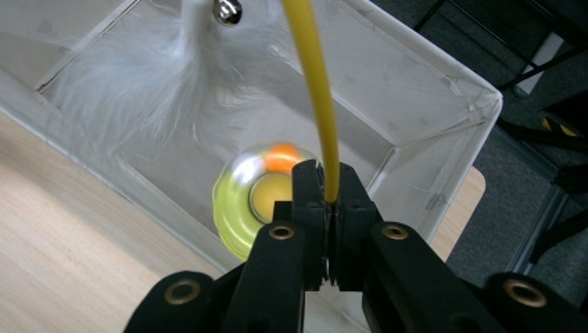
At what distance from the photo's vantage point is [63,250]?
0.38 metres

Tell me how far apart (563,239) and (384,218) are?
116.9cm

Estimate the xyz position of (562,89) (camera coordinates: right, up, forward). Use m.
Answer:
(1.189, 0.339, 1.324)

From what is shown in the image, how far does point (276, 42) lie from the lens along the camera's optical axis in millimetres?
457

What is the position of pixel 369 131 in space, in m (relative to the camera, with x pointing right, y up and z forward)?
(0.116, 0.053, 0.459)

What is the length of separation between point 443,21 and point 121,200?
1.39m

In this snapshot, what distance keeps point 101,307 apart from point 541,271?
145.5 centimetres

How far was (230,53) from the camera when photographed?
0.45 metres

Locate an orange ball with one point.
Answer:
[282, 158]

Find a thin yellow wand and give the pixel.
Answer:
(315,90)

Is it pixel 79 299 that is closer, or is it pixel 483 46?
pixel 79 299

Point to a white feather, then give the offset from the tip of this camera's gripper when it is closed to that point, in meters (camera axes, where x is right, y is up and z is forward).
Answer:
(131, 90), offset (-0.238, 0.113, 0.310)

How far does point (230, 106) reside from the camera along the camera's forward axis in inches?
17.22

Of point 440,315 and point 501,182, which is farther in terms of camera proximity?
point 501,182

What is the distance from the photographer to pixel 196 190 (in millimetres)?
410

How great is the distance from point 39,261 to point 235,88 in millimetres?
336

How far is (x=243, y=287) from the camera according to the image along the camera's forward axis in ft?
0.19

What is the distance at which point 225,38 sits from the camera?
0.44 metres

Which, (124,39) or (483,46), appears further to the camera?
(483,46)

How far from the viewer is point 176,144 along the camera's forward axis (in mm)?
417
